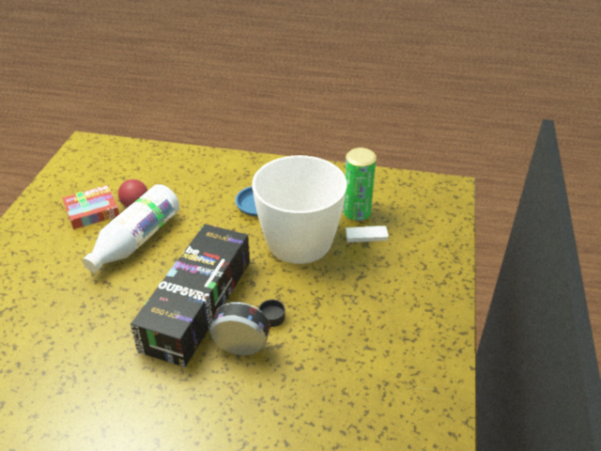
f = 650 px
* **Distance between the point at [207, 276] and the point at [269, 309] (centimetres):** 11.4 centimetres
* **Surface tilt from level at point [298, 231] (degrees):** 83°
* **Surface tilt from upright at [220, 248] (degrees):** 90°
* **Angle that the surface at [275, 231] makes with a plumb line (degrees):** 9°
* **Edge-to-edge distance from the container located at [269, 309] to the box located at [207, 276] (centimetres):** 6.2 centimetres
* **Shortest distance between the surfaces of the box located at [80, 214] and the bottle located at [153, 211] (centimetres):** 4.1 centimetres
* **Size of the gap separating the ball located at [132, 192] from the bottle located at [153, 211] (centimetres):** 0.7 centimetres
